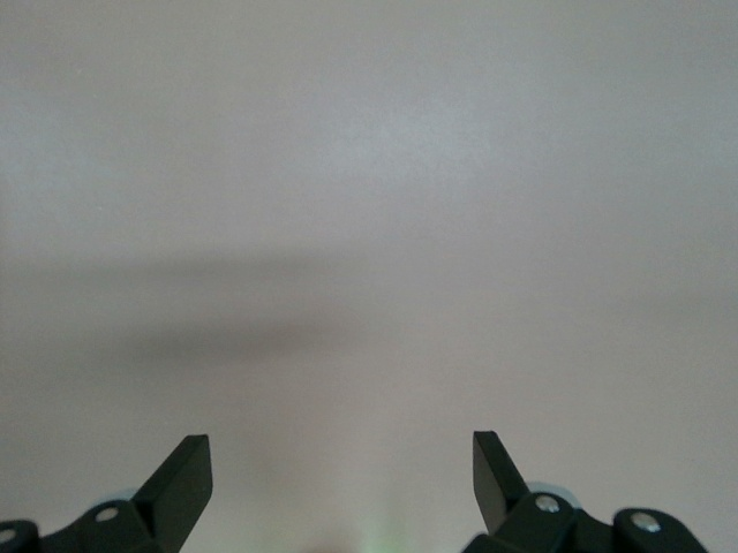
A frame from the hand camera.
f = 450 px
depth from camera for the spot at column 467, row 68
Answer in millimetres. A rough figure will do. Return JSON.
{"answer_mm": 540}
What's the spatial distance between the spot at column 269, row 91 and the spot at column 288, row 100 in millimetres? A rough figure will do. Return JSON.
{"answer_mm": 25}
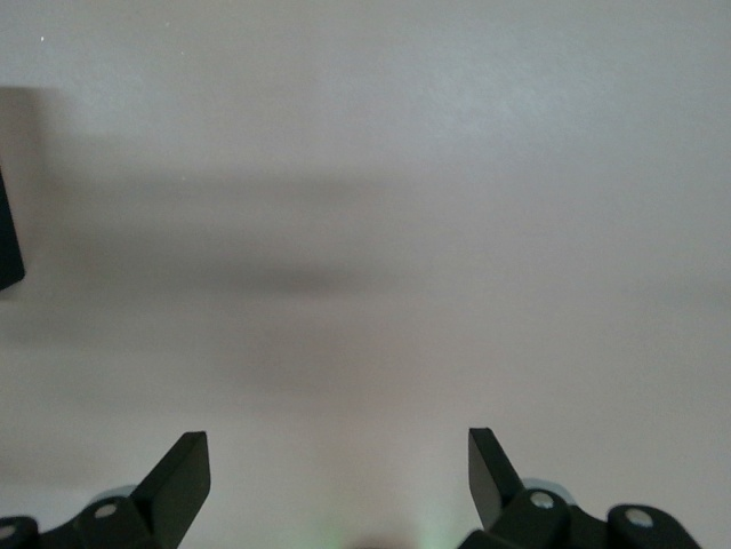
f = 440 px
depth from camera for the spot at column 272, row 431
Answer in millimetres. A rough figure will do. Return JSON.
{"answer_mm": 603}
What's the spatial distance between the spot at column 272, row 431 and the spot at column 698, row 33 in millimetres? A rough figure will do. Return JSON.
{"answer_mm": 658}
